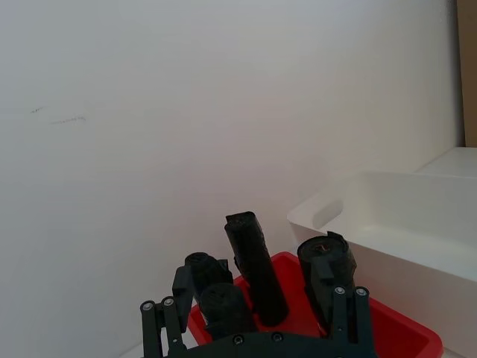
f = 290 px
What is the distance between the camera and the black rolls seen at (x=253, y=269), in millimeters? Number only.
379
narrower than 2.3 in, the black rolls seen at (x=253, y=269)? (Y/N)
Y
